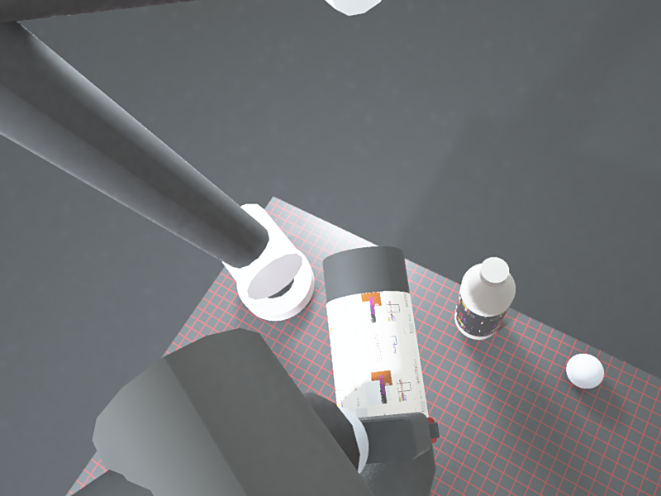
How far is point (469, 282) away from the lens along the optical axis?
0.612 meters

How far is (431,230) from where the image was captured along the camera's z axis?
154.2cm

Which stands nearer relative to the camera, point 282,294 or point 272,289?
point 272,289

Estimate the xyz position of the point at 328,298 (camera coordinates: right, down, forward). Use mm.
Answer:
(-2, 44, 466)

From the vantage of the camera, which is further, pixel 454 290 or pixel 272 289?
pixel 454 290

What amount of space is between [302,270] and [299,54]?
4.486 ft

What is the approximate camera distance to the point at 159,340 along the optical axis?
4.993ft

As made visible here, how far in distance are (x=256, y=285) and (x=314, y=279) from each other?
159 mm

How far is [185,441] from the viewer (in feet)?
0.689

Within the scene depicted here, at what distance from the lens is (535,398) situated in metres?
0.678

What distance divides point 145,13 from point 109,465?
226.3cm

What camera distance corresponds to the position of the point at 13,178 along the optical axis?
1.862 meters

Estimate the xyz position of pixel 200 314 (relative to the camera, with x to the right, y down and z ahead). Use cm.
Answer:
(-19.8, 10.1, 79.6)

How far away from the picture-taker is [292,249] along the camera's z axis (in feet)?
2.144

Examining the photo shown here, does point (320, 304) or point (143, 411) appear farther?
point (320, 304)

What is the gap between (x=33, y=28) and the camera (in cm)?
219.0

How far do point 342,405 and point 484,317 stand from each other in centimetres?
26.7
